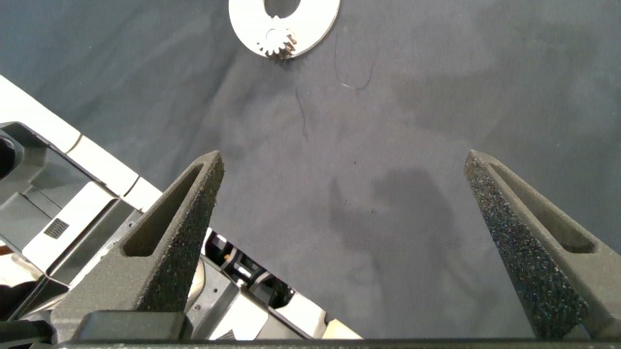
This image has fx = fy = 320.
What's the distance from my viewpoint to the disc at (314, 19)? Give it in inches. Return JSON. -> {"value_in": 14.2}
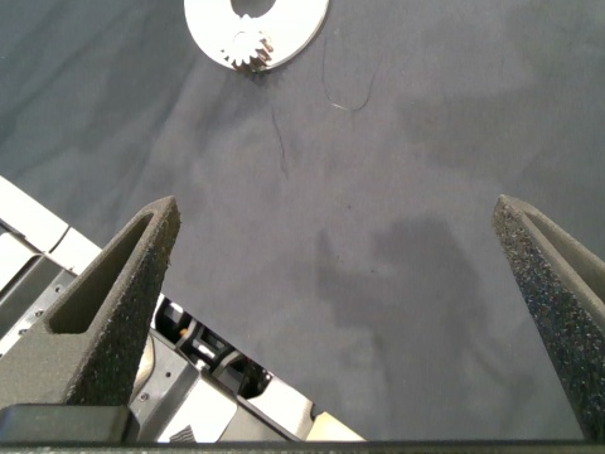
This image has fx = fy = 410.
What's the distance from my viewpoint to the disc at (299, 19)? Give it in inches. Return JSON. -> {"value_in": 14.1}
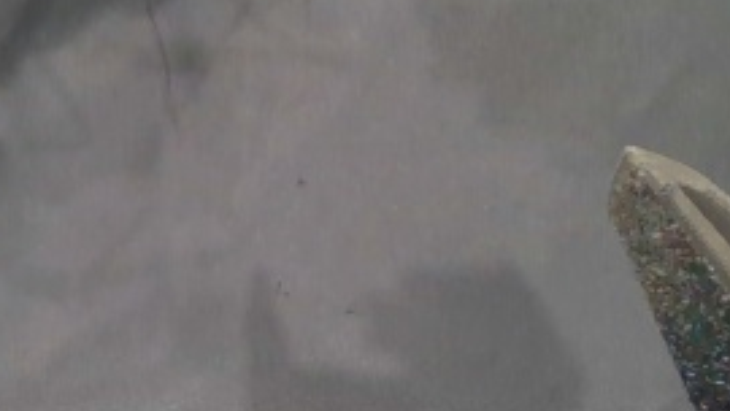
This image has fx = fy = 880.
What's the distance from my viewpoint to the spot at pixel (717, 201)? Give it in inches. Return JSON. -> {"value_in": 4.7}
